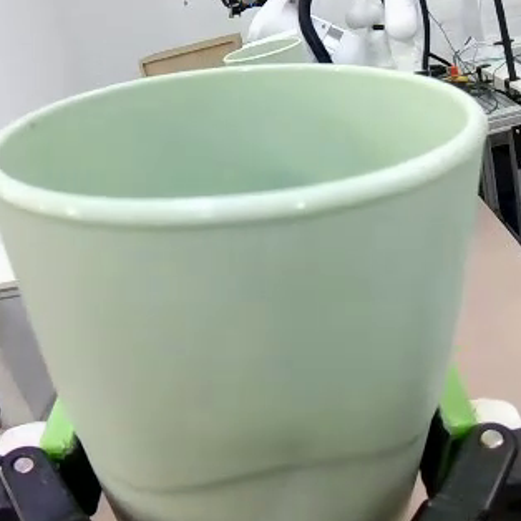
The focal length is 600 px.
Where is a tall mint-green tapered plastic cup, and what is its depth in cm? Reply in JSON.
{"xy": [236, 243], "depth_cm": 6.5}
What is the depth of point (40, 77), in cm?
293.5
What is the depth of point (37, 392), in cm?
235.6
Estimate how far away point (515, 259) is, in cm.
71.3
